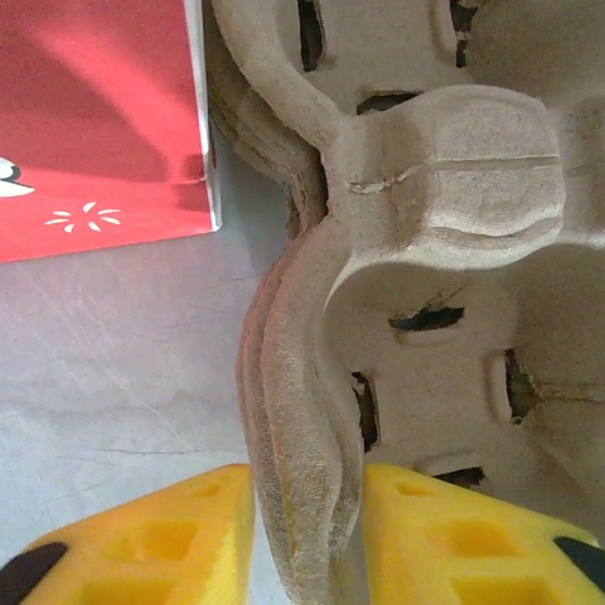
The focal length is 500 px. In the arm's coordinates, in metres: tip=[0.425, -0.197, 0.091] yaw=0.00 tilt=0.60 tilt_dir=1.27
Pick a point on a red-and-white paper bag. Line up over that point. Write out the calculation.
Red-and-white paper bag: pixel (47, 126)
Spot straight below the gripper: (307, 491)
Gap right in the picture: about -0.045 m
Gap up in the picture: about 0.062 m
Picture right, in the arm's axes = (cos(yaw), sin(yaw)) = (cos(0.00), sin(0.00)) = (1.000, 0.000)
Picture up, in the arm's axes = (-sin(yaw), cos(yaw)) = (0.000, 1.000)
Move = gap right * picture right + gap up * picture up = -0.045 * (1.000, 0.000) + 0.062 * (0.000, 1.000) = (-0.045, 0.062) m
Target = tip + move = (0.425, -0.197) + (-0.045, 0.062) = (0.380, -0.135) m
Distance to move = sqrt((-0.045)^2 + 0.062^2) = 0.077 m
Lined up to begin with (within 0.02 m)? 0.077 >= 0.02, so no
